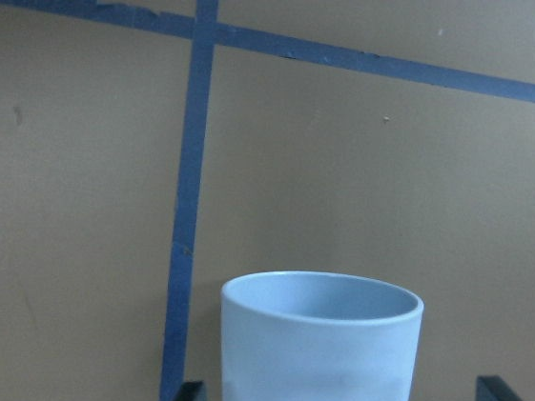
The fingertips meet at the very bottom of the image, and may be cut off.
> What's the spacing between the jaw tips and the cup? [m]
I estimate 0.02 meters.
